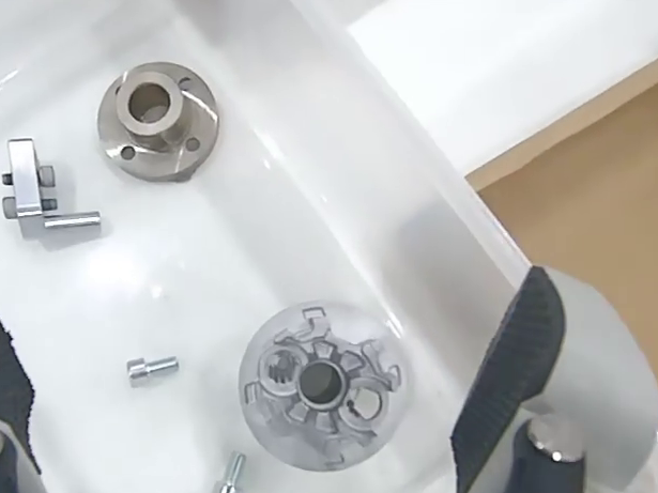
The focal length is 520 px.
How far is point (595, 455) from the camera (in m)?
0.078
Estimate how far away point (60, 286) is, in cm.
23.2
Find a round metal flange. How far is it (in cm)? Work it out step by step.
Location: (157, 117)
Endpoints: (97, 121), (218, 121)
Apparent size = 218 − 97 = 121 px
Actual size ≈ 5.6 cm
Depth = focal length × actual size / apparent size = 520 × 5.6 / 121 = 24.1 cm
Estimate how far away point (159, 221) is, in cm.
23.7
